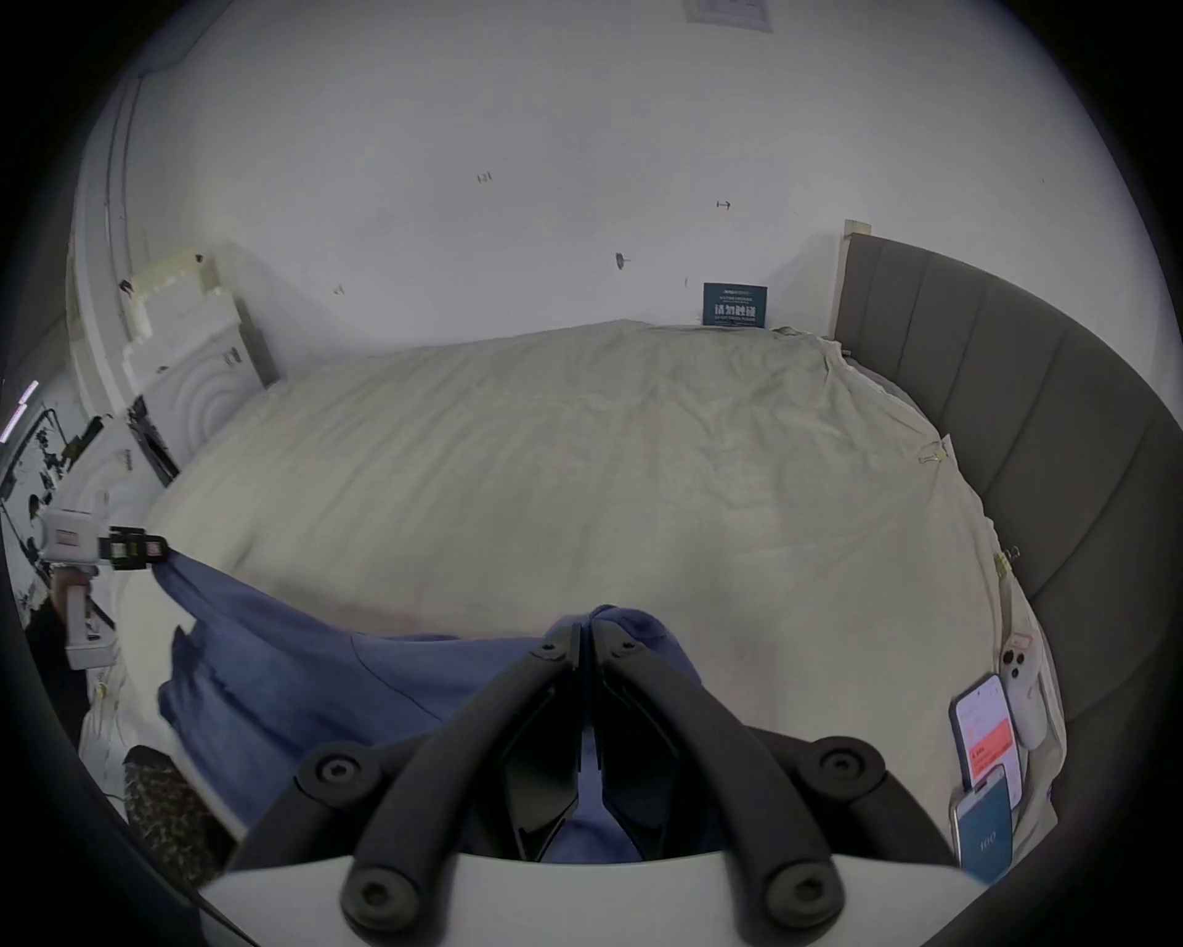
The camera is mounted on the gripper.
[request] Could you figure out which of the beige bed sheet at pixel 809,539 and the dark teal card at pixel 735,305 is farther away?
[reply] The dark teal card
